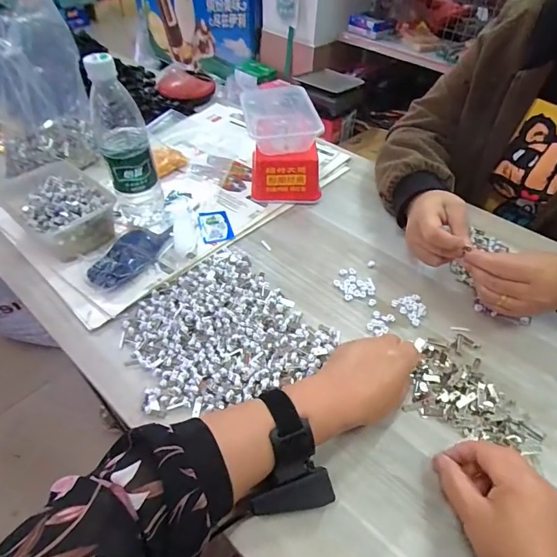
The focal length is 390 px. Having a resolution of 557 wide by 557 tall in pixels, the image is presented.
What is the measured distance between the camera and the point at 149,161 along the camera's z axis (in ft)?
1.687

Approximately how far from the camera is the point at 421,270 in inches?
21.46

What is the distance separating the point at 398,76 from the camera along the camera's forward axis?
193.1 cm

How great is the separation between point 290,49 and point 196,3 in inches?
21.76

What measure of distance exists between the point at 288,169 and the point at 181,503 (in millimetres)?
461

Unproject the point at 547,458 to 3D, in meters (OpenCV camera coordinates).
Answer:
(0.259, 0.173, 0.380)

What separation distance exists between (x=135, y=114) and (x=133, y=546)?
17.49 inches

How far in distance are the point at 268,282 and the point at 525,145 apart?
48.8 centimetres

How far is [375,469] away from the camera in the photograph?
1.220 feet

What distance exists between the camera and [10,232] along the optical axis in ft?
2.188

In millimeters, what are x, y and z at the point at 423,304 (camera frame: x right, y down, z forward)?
(184, 33, 499)

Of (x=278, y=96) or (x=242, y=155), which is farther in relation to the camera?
(x=242, y=155)

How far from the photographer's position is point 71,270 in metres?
0.501

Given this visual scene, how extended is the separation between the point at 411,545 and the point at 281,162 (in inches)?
19.04

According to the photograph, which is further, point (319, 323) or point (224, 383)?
point (319, 323)

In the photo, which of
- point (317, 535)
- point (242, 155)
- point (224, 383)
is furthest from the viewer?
point (242, 155)

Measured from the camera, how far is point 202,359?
0.434 meters

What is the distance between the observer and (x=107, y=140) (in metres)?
0.491

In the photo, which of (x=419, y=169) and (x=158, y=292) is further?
(x=419, y=169)

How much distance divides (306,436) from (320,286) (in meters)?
0.235

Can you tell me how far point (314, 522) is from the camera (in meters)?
0.340

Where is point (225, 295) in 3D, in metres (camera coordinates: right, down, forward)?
(-0.067, 0.021, 0.494)

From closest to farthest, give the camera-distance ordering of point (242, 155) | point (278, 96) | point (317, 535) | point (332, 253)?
1. point (317, 535)
2. point (332, 253)
3. point (278, 96)
4. point (242, 155)
